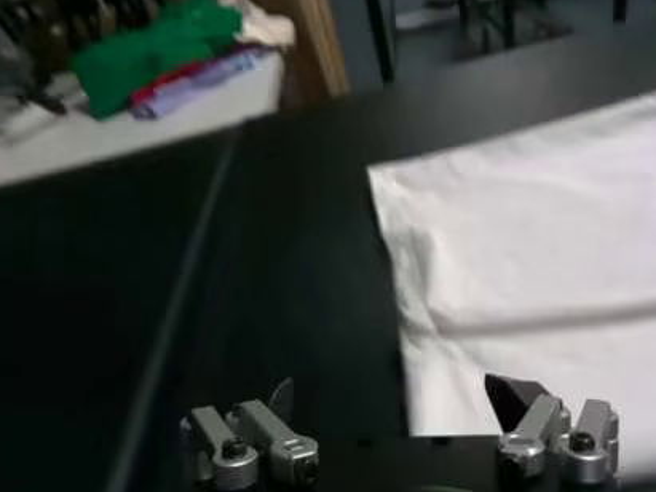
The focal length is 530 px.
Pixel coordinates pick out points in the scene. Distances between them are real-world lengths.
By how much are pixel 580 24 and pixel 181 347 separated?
10.157 feet

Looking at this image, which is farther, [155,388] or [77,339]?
[77,339]

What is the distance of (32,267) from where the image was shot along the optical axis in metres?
0.550

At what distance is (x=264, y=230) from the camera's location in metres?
0.484

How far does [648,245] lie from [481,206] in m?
0.126

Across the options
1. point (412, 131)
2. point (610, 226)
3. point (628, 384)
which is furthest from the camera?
point (412, 131)

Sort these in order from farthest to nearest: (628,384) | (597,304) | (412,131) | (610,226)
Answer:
(412,131) > (610,226) > (597,304) > (628,384)

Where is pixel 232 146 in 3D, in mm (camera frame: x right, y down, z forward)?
(-113, -119, 645)

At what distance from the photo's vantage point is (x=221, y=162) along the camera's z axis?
62.1 cm

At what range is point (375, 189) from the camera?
0.474 metres

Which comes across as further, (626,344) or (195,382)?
(195,382)

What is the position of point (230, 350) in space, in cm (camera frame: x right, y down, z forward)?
(-6.8, 7.4, 37.5)

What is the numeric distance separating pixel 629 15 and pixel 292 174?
9.602 ft

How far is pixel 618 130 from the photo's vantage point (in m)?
0.445

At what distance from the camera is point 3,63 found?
7.643ft

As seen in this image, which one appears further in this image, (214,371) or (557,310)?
(214,371)

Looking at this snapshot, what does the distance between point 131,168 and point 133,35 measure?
371mm

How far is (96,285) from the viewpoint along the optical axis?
49.0cm

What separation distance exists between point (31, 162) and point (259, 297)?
0.575 m

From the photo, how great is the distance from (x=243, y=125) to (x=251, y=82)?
0.190 meters

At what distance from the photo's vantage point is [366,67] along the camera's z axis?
306.6 cm

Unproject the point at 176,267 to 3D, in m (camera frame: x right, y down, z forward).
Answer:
(-0.133, 0.019, 0.476)

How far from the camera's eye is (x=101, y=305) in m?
0.463
